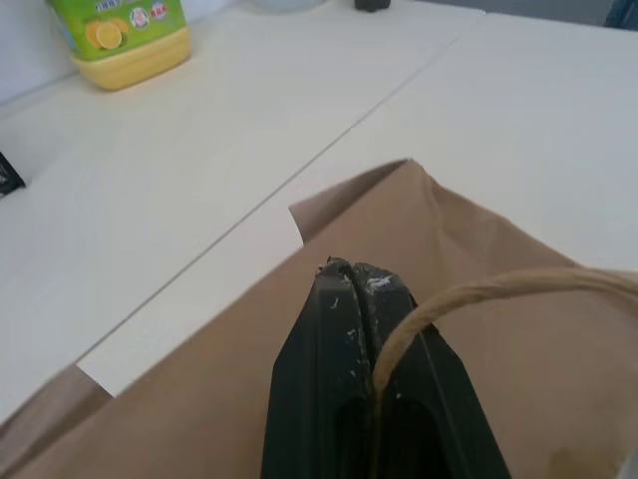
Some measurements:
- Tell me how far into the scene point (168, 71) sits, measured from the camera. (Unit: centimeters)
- 49.9 centimeters
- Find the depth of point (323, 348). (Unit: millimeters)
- 61 millimeters
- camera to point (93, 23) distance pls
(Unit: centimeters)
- 41.1 centimeters
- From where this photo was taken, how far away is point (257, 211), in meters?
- 0.306 meters
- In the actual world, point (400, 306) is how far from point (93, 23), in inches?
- 19.3 inches
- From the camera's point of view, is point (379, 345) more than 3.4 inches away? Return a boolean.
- False
